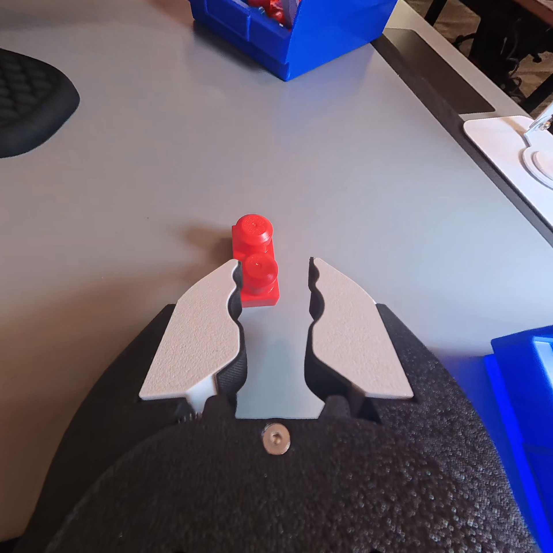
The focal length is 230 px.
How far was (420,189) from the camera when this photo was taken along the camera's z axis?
10.51 inches

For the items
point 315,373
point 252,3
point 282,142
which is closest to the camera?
point 315,373

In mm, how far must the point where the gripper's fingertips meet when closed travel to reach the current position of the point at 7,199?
222

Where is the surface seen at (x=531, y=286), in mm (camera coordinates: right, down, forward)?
(254, 10, 231)

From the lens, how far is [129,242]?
0.608 feet

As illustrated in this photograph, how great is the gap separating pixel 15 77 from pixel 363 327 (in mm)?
360

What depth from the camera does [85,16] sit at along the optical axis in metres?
0.303

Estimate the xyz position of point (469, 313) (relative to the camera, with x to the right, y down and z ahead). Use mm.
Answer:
(173, 33, 207)

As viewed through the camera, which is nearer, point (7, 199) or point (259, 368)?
point (259, 368)

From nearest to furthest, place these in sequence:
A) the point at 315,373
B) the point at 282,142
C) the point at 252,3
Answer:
the point at 315,373
the point at 282,142
the point at 252,3

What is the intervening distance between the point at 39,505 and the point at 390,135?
1.290 ft

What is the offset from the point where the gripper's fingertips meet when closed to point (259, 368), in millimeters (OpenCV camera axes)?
(-12, 73, 18)

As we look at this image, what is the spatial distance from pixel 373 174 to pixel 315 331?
0.249 meters

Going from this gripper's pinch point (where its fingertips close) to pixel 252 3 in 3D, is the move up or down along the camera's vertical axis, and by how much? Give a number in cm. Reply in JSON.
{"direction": "up", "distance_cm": 37.7}

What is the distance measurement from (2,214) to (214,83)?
25.9cm

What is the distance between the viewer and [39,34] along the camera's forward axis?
0.273 meters

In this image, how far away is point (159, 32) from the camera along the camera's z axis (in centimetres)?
31.6

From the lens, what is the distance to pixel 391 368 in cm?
6.8

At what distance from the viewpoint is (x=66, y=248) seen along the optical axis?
0.575 feet

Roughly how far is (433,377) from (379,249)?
17.3cm

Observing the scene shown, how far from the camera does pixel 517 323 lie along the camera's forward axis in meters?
0.211

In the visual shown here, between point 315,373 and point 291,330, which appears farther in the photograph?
point 291,330

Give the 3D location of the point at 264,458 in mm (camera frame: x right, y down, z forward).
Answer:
(-2, 37, 47)

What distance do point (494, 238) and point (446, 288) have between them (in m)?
0.102

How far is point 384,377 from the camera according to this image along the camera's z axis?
66 mm

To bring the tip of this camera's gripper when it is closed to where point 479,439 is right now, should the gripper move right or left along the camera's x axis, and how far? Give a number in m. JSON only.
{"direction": "right", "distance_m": 0.046}

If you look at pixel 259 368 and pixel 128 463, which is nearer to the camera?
pixel 128 463
